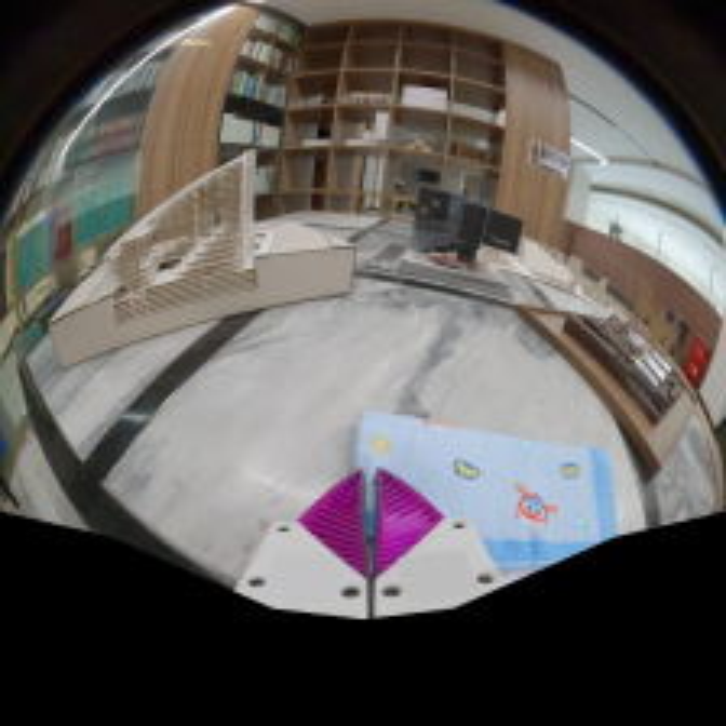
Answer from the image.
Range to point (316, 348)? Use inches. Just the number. 13.7
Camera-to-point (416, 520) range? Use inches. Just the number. 4.0
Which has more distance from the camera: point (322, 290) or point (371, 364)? point (322, 290)
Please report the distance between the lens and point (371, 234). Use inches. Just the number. 39.8
